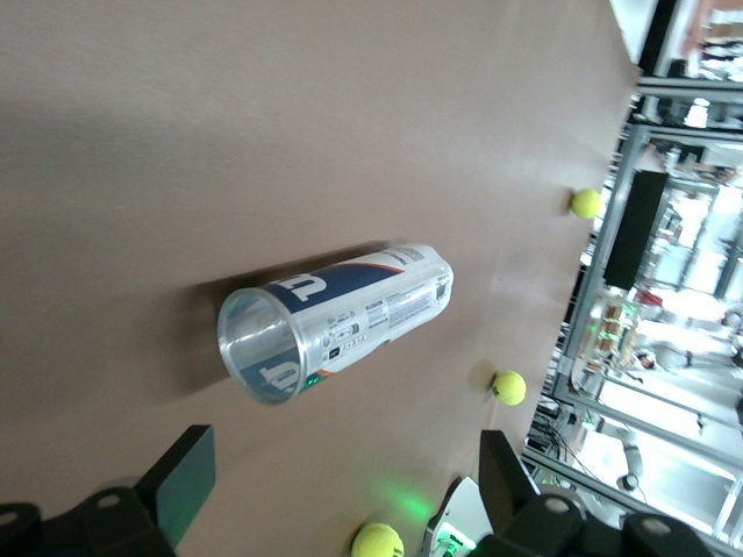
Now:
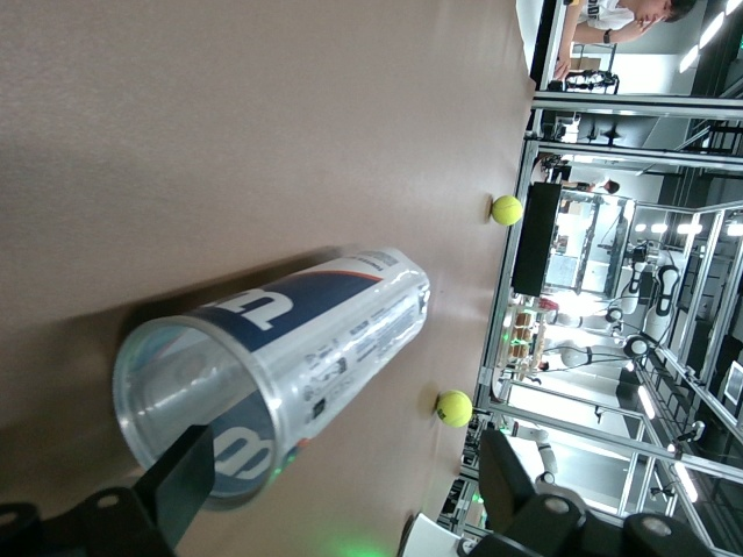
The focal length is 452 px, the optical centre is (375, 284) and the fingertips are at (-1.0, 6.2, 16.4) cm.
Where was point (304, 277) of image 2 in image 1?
[341, 267]
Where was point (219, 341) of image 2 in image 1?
[275, 305]
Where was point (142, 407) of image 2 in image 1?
[233, 339]
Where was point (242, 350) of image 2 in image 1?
[287, 312]
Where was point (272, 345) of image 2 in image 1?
[306, 311]
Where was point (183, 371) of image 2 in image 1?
[262, 320]
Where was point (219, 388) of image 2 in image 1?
[282, 334]
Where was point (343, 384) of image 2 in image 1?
[356, 341]
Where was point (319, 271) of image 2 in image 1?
[354, 263]
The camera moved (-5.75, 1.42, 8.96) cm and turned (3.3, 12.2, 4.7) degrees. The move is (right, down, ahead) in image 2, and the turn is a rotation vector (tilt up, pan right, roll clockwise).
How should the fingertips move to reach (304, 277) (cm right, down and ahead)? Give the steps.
Match in image 1: (341, 267)
Lens distortion: small
Without the rotation = (341, 267) rotated by (-3.3, -12.2, -4.7) degrees = (241, 300)
Parallax in x = 241 − 304 = -63 px
Pixels from centre = 241 − 375 = -134 px
Depth = (focal length × move right − pixels from centre × move ahead) ÷ parallax = (452 × (-5.75) − (-134) × 8.96) ÷ (-63) = (-2599 − (-1200.64)) ÷ (-63) = -1398.36 ÷ (-63) = 22.2 cm
Right of the camera = (x − centre x) × depth ÷ focal length = (304 − 375) × 22.2 ÷ 452 = -3.5 cm
Down from the camera = (y − centre y) × depth ÷ focal length = (277 − 284) × 22.2 ÷ 452 = -0.3 cm
Offset = (right, down, depth) − fingertips = (-3.5, -0.3, 22.2) − (-1.0, 6.2, 16.4) = (-2.5, -6.5, 5.8) cm
Between the fingers? no
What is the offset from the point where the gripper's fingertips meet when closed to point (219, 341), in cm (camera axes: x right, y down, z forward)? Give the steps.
Match in image 1: (275, 305)
Lens distortion: small
Without the rotation = (275, 305) rotated by (-3.3, -12.2, -4.7) degrees = (170, 347)
Parallax in x = 170 − 219 = -49 px
Pixels from centre = 170 − 375 = -205 px
Depth = (focal length × move right − pixels from centre × move ahead) ÷ parallax = (452 × (-5.75) − (-205) × 8.96) ÷ (-49) = (-2599 − (-1836.8)) ÷ (-49) = -762.2 ÷ (-49) = 15.6 cm
Right of the camera = (x − centre x) × depth ÷ focal length = (219 − 375) × 15.6 ÷ 452 = -5.4 cm
Down from the camera = (y − centre y) × depth ÷ focal length = (341 − 284) × 15.6 ÷ 452 = 2.0 cm
Offset = (right, down, depth) − fingertips = (-5.4, 2.0, 15.6) − (-1.0, 6.2, 16.4) = (-4.4, -4.2, -0.8) cm
Between the fingers? no
